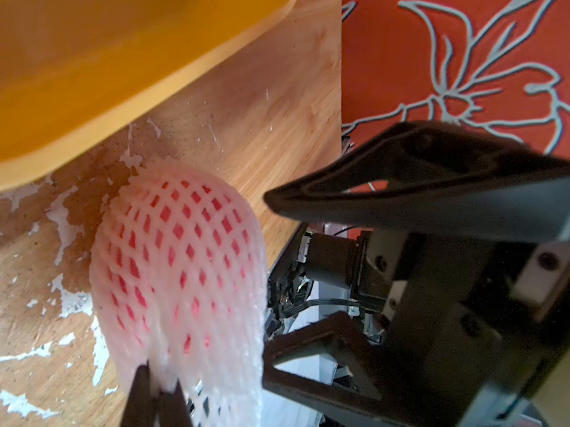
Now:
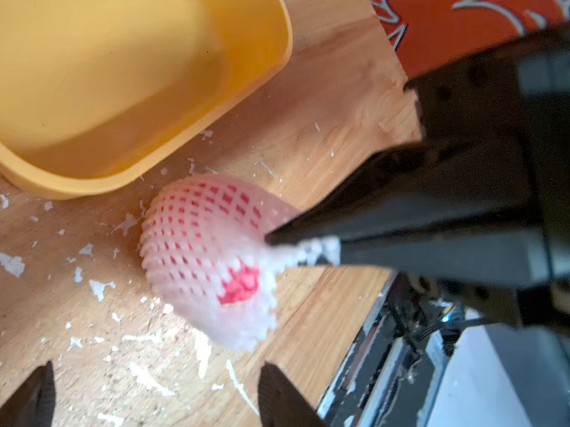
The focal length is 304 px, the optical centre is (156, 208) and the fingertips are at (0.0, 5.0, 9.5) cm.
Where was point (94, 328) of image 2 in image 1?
out of view
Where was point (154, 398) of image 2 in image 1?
[30, 425]
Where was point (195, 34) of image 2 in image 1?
out of view
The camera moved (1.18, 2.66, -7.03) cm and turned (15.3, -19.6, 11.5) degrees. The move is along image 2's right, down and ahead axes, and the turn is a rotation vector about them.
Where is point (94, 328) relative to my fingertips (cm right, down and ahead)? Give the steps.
Match in image 1: out of view, so can't triangulate
Estimated depth: about 18.4 cm
Right of the camera: about -3.8 cm
Down from the camera: about 6.9 cm
From the fingertips = (right, down, depth) - fingertips = (-3.8, 6.9, 18.4) - (0.0, 5.0, 9.5) = (-3.8, 1.9, 8.9) cm
Between the fingers? no
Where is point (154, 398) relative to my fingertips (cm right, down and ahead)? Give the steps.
Match in image 1: (30, 425)
Lens distortion: small
Without the rotation = (30, 425) rotated by (-15.3, 19.6, -11.5) degrees = (185, 575)
Shift in y = 575 - 398 = 177 px
Pixels from centre = 575 - 208 = 367 px
Depth = (focal length * move down - pixels from centre * move ahead) / shift = (304 * 2.66 - 367 * (-7.03)) / 177 = (808.64 - (-2580.01)) / 177 = 3388.65 / 177 = 19.1 cm
Right of the camera: about -0.2 cm
Down from the camera: about 11.2 cm
From the fingertips = (right, down, depth) - fingertips = (-0.2, 11.2, 19.1) - (0.0, 5.0, 9.5) = (-0.2, 6.2, 9.6) cm
Between the fingers? no
